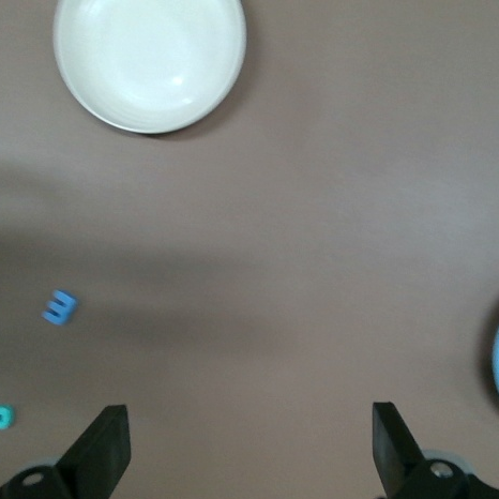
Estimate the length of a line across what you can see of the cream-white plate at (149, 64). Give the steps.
True size ≈ 19.3 cm
Edges: (58, 66), (240, 66)
Size in the image = 240 - 58 = 182 px
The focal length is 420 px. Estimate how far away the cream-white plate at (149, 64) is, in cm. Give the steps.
Depth = focal length × true size / size in the image = 420 × 19.3 / 182 = 44.5 cm
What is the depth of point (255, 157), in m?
0.454
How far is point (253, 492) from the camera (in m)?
0.473
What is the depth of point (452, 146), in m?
0.443
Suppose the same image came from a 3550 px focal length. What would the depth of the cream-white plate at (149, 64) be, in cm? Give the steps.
Depth = focal length × true size / size in the image = 3550 × 19.3 / 182 = 376.5 cm
